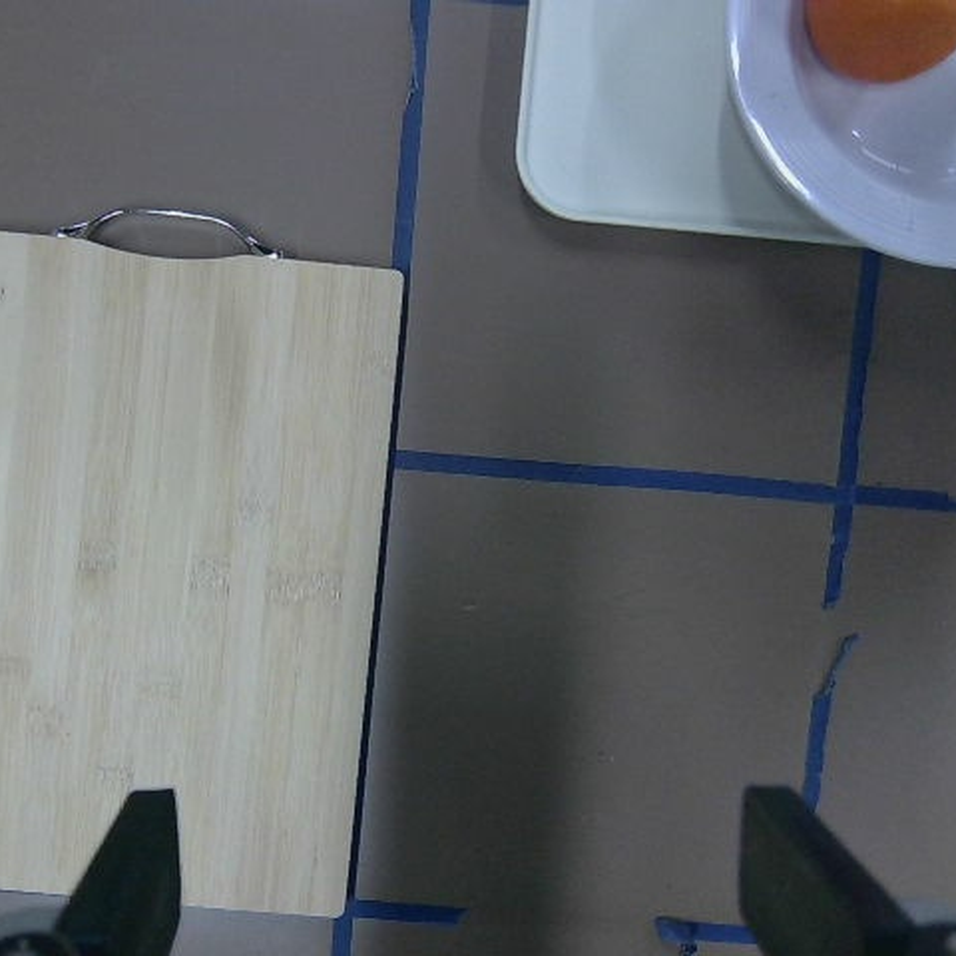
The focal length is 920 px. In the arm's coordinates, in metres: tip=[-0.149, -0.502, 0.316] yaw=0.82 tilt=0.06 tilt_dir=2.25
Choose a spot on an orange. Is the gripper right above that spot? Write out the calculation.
Orange: pixel (881, 40)
Going straight down, the gripper lands at: (399, 565)
Gap right in the image ≈ 0.210 m
Gap up in the image ≈ 0.235 m
Image right, in the arm's axes = (cos(yaw), sin(yaw)) = (cos(0.82), sin(0.82)) = (0.682, 0.731)
Image up, in the arm's axes = (-sin(yaw), cos(yaw)) = (-0.731, 0.682)
Move = gap right × image right + gap up × image up = 0.210 × (0.682, 0.731) + 0.235 × (-0.731, 0.682) = (-0.029, 0.314) m
Goal = tip + move = (-0.149, -0.502) + (-0.029, 0.314) = (-0.178, -0.188) m
Length of the move = √((-0.029)² + 0.314²) = 0.315 m
Lined up (within 0.02 m)? 0.315 ≥ 0.02, so no
